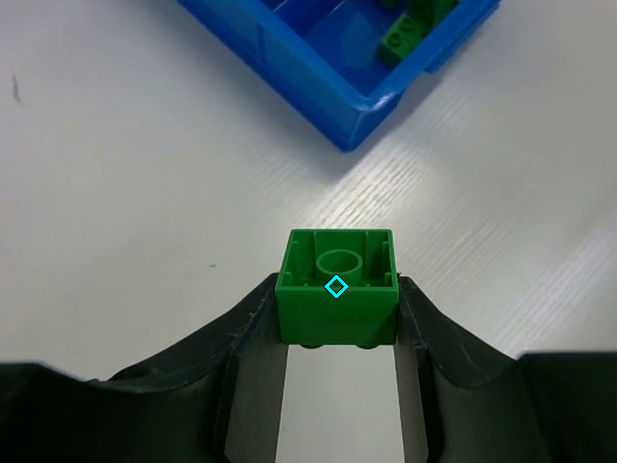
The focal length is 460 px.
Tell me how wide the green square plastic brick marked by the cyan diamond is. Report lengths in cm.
3.3 centimeters

